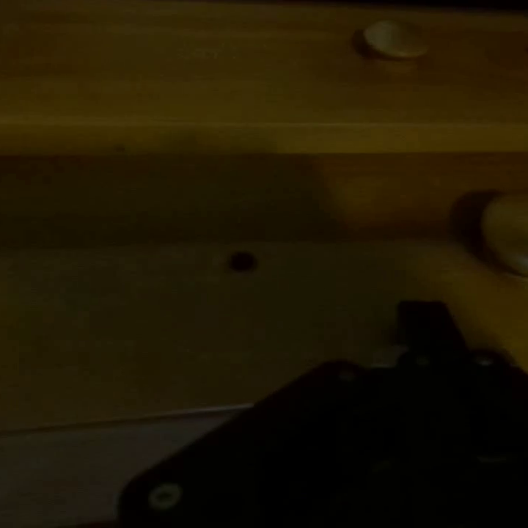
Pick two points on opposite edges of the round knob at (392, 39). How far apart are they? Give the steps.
Real size: about 4.3 cm
Endpoints: (363, 38), (425, 42)
Size in pixels = sqrt((425 - 363)^2 + (42 - 38)^2) = 62 px
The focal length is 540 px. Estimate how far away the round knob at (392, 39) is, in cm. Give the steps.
Distance from the camera = focal length * real size / size in pixels = 540 * 4.3 / 62 = 37.5 cm
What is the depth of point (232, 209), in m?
0.249
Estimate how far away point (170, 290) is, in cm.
20.9
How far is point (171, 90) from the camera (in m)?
0.318
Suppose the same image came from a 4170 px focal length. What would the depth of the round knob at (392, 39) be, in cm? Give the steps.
Distance from the camera = focal length * real size / size in pixels = 4170 * 4.3 / 62 = 289.2 cm
